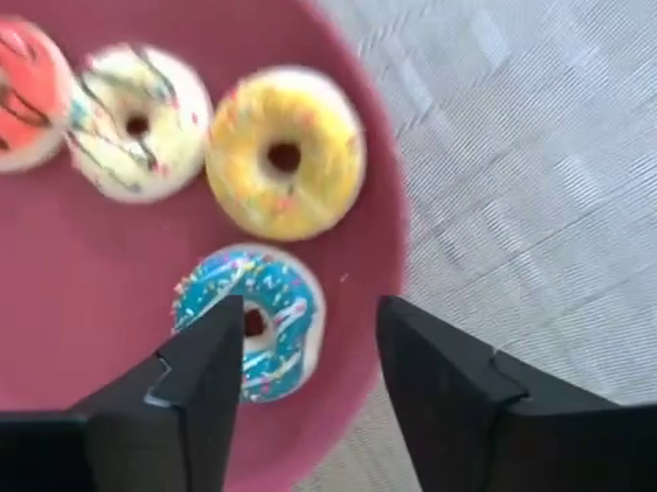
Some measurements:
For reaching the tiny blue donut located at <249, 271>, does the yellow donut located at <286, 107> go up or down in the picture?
down
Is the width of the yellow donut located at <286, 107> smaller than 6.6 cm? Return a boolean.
true
